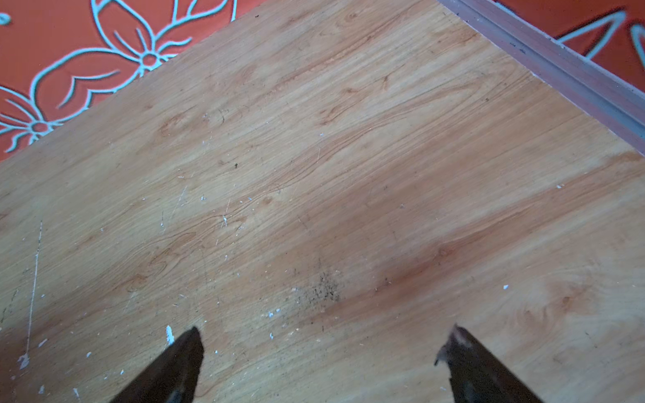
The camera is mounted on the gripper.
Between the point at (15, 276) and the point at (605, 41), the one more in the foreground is the point at (605, 41).
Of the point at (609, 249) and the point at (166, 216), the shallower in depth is the point at (609, 249).
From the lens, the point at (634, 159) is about 18.6 centimetres away.
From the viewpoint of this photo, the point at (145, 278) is 27.8 centimetres away.
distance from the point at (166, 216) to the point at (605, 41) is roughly 46.6 centimetres
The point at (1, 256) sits 37.0 centimetres from the camera.
